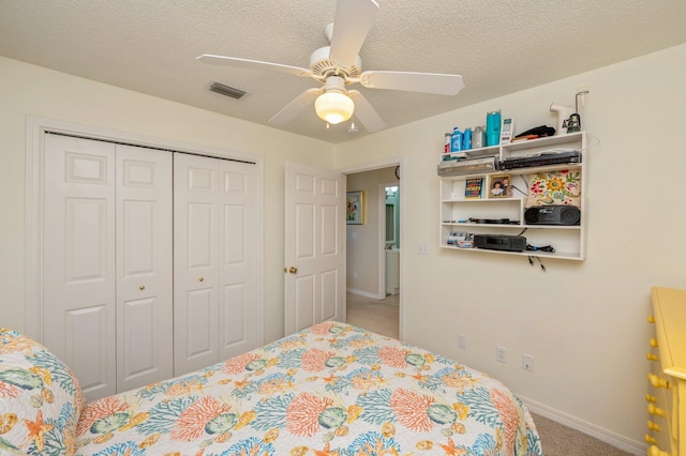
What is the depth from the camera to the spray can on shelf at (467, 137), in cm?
232.4
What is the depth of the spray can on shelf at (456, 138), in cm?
237.1
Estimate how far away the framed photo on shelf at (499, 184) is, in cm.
225.2
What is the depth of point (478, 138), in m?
2.262
